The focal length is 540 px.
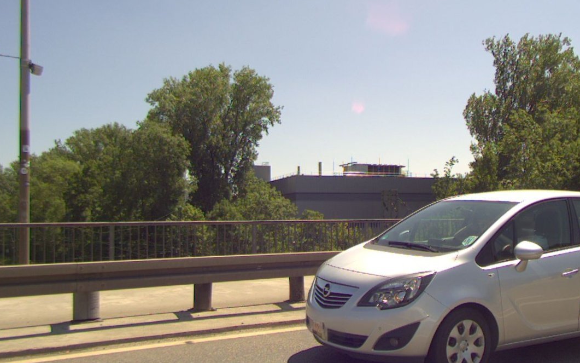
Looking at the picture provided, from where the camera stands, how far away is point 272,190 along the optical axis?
64226 millimetres

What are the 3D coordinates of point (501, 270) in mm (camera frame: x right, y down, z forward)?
(1818, 731, 4475)

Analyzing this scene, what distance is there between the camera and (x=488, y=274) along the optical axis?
4392 mm

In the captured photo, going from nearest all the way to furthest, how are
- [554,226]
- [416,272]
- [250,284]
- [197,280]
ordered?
[416,272] < [554,226] < [197,280] < [250,284]

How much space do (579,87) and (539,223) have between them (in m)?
74.4

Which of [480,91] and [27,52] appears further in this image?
[480,91]

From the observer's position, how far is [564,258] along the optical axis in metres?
4.83

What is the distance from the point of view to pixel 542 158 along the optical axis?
4477 centimetres

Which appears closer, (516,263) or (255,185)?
(516,263)

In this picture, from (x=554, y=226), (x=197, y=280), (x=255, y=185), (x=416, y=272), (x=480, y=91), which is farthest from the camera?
(x=480, y=91)

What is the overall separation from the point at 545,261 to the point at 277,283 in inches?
175

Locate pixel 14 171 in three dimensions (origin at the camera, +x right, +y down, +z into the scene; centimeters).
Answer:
(-418, -13, 856)

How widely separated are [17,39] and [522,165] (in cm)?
4425

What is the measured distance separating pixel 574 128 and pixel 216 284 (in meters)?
46.5

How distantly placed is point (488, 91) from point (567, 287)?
2998 inches

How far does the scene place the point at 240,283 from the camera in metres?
8.47

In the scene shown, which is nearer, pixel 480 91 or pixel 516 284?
pixel 516 284

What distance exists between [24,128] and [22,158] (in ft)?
1.48

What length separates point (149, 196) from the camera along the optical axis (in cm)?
8119

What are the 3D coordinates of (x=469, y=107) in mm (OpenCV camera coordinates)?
(25984, -10204, 76188)

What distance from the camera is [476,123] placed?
74705 mm

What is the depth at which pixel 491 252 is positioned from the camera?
4557mm

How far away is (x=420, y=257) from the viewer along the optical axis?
476cm
